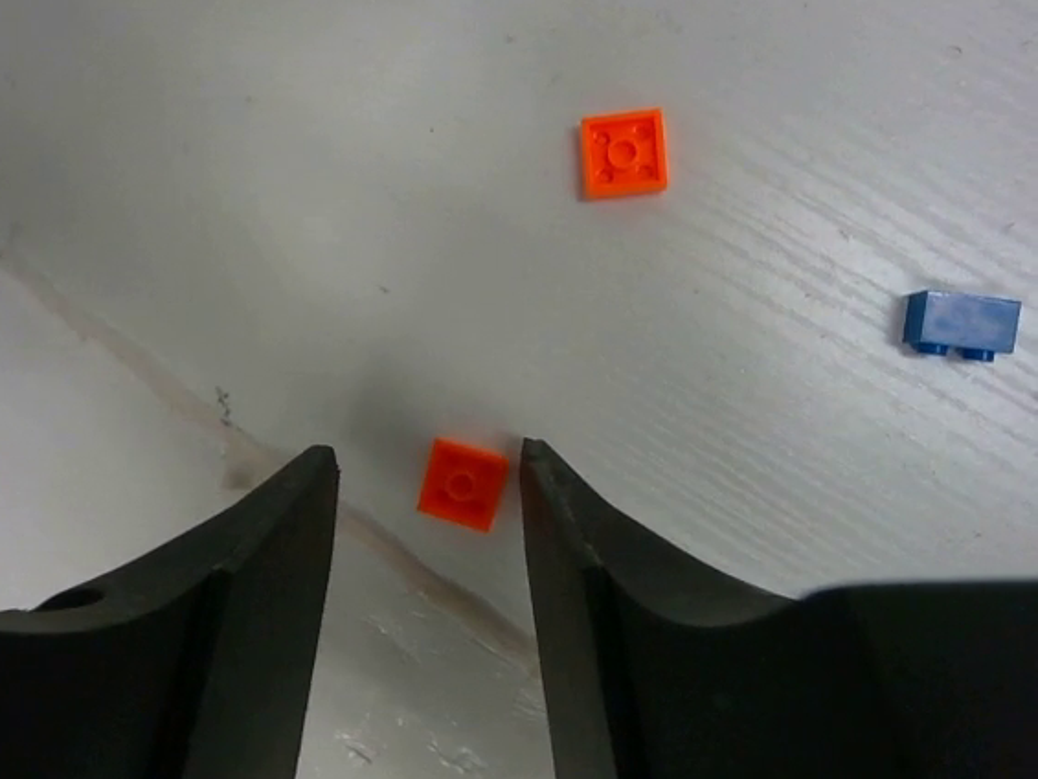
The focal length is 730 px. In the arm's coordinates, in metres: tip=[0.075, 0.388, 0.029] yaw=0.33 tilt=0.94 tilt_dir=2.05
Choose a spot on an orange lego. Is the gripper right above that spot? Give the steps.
Orange lego: at (623, 147)
Where the gripper would land: (436, 456)
Offset right in the image ≈ 0.041 m
Offset up in the image ≈ 0.062 m
Image right, in the arm's axes = (cos(yaw), sin(yaw)) = (cos(0.33), sin(0.33)) = (0.946, 0.324)
Image up, in the arm's axes = (-sin(yaw), cos(yaw)) = (-0.324, 0.946)
Move = offset right * image right + offset up * image up = 0.041 * (0.946, 0.324) + 0.062 * (-0.324, 0.946) = (0.019, 0.072) m
New position = tip + move = (0.075, 0.388) + (0.019, 0.072) = (0.094, 0.460) m
Length of the move = sqrt(0.019^2 + 0.072^2) = 0.074 m
Lined up (within 0.02 m)? 0.074 >= 0.02, so no
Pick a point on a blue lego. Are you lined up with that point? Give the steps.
Blue lego: at (974, 324)
Where the gripper would land: (436, 456)
Offset right in the image ≈ 0.102 m
Offset up in the image ≈ 0.024 m
Image right, in the arm's axes = (cos(yaw), sin(yaw)) = (cos(0.33), sin(0.33)) = (0.946, 0.324)
Image up, in the arm's axes = (-sin(yaw), cos(yaw)) = (-0.324, 0.946)
Move = offset right * image right + offset up * image up = 0.102 * (0.946, 0.324) + 0.024 * (-0.324, 0.946) = (0.089, 0.056) m
New position = tip + move = (0.075, 0.388) + (0.089, 0.056) = (0.164, 0.444) m
Length of the move = sqrt(0.089^2 + 0.056^2) = 0.105 m
Lined up (within 0.02 m)? 0.105 >= 0.02, so no
